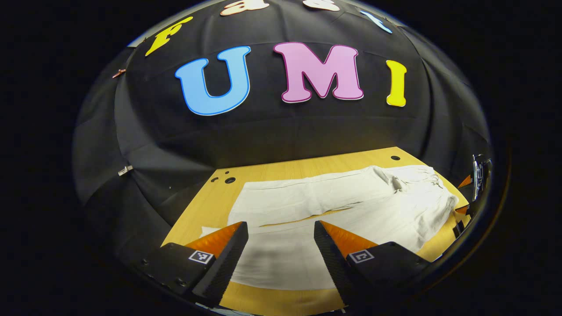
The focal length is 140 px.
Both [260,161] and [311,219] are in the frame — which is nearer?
[311,219]

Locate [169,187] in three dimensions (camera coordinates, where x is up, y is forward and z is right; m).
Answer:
(-0.167, 0.596, -0.619)

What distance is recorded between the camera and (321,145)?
0.63 metres

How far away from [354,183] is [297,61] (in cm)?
55.0

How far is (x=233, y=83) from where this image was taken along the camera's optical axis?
1.406 ft

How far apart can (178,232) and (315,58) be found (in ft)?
2.91

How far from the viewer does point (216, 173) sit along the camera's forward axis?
0.72 metres

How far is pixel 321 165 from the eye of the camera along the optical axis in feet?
2.03

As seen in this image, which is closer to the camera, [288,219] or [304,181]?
[288,219]

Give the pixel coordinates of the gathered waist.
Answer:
(421, 184)

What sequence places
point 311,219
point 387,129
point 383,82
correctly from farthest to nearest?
point 387,129 > point 383,82 > point 311,219

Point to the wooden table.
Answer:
(281, 169)

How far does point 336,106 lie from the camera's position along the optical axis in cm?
50.2

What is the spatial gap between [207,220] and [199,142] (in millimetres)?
398

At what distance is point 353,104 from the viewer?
1.614 ft

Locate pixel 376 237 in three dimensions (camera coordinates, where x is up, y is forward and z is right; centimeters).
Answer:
(-19.3, 21.0, 21.3)

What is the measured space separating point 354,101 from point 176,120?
790 millimetres

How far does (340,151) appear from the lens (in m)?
0.65

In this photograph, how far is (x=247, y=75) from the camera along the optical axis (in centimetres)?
41.8
